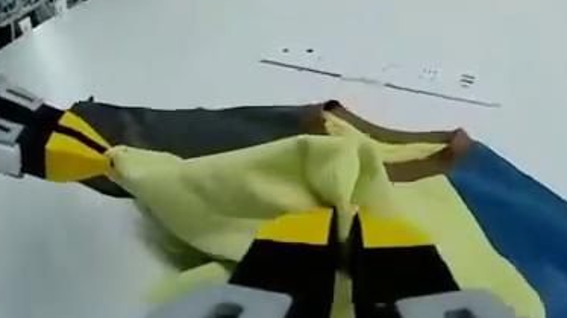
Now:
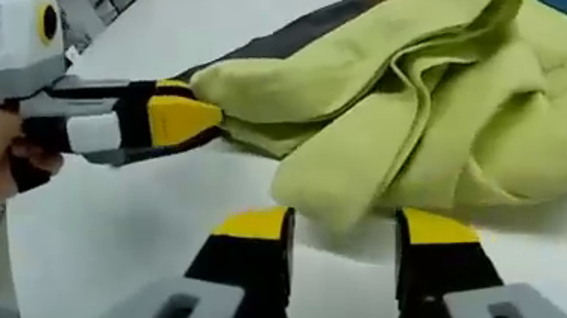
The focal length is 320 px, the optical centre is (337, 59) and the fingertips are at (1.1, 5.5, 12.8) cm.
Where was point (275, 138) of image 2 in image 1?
[166, 236]
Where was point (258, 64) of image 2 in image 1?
[158, 159]
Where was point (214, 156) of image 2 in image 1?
[120, 222]
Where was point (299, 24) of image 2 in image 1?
[238, 116]
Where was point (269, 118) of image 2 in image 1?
[161, 215]
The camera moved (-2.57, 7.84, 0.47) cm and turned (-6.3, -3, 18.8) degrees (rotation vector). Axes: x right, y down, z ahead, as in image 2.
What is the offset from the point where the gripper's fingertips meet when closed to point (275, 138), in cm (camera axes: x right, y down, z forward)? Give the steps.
Match in image 1: (166, 236)
Lens distortion: too large to triangulate
Depth by eye ≈ 18.5 cm
Right of the camera ≈ -3.8 cm
Down from the camera ≈ 4.7 cm
Offset = (right, down, depth) - fingertips = (-3.8, 4.7, 18.5) - (1.1, 5.5, 12.8) = (-4.9, -0.8, 5.7) cm
Is that point where the fingertips would close? no
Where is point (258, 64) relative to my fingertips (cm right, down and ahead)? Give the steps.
Match in image 1: (158, 159)
Lens distortion: too large to triangulate
Depth by eye ≈ 17.2 cm
Right of the camera ≈ -4.4 cm
Down from the camera ≈ 0.3 cm
Offset = (right, down, depth) - fingertips = (-4.4, 0.3, 17.2) - (1.1, 5.5, 12.8) = (-5.5, -5.2, 4.4) cm
Is that point where the fingertips would close? no
